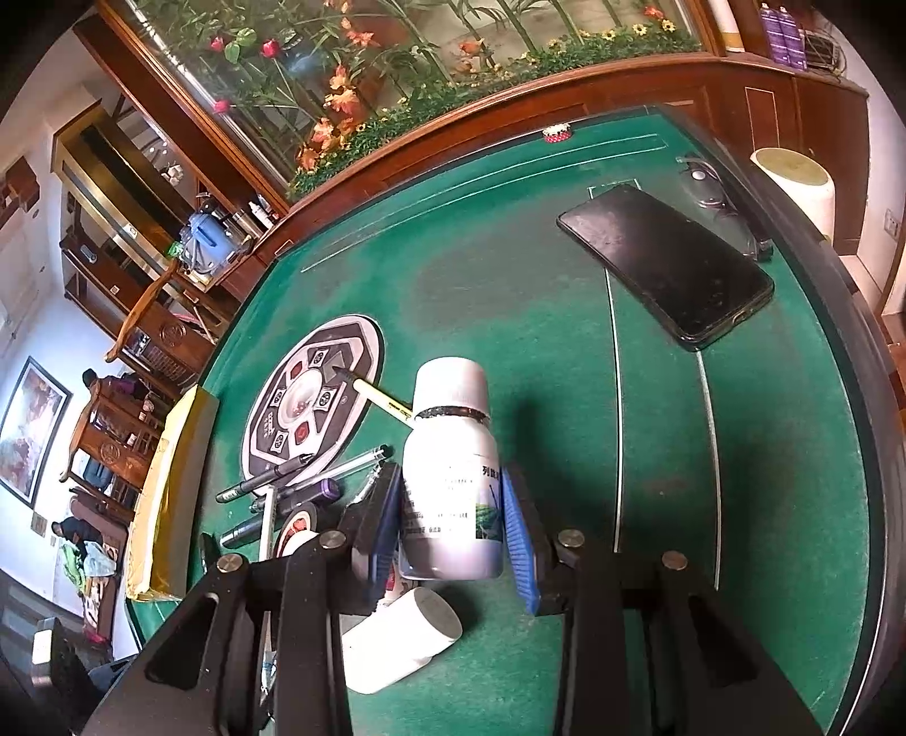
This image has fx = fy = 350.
If the robot clears objects from left to right in the image, which does it pick first, the black phone at (663,264) or the white bottle at (451,476)? -> The white bottle.
From the camera's view, does putting your hand on the right side of the black phone at (663,264) and pushing move the black phone at (663,264) toward the white bottle at (451,476)? -> Yes.
